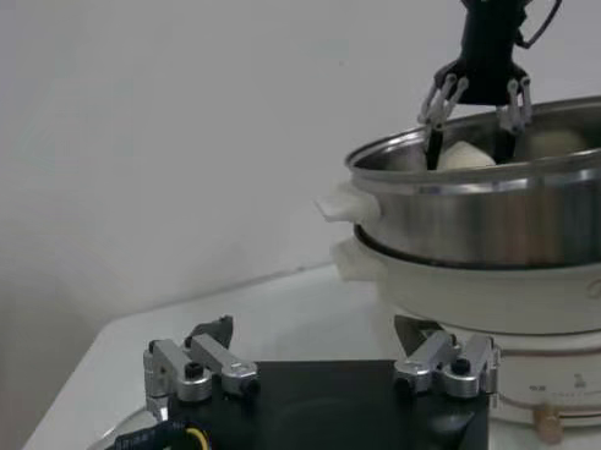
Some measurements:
closer one? the surface at (x=253, y=256) / the surface at (x=414, y=377)
The surface at (x=414, y=377)

the surface at (x=58, y=292) vs the surface at (x=546, y=223), which is further away
The surface at (x=58, y=292)

Guess how far the surface at (x=75, y=207) is from the lens. I need it in cm.
63.5 cm

At what distance from the camera does the surface at (x=315, y=242) appear? I need it in cm.
70.6 cm

What distance separates the surface at (x=586, y=47) from the camera? I need it in cm.
68.7 cm

